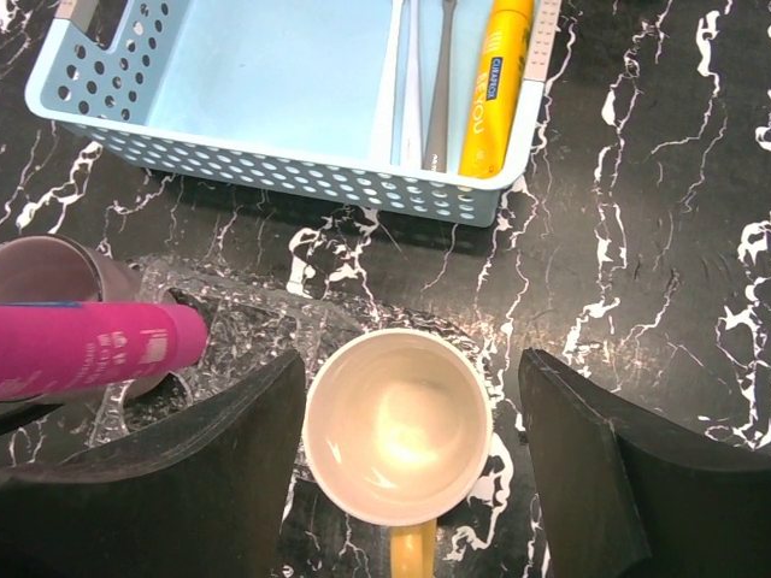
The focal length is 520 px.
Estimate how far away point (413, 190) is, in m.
0.295
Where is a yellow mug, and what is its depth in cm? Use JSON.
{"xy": [399, 422], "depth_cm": 31.1}
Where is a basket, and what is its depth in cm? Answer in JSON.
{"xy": [225, 93], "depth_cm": 38.6}
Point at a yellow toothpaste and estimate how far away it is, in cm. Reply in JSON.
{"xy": [506, 41], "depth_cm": 33.8}
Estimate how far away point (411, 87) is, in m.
0.366
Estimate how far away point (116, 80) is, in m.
0.356
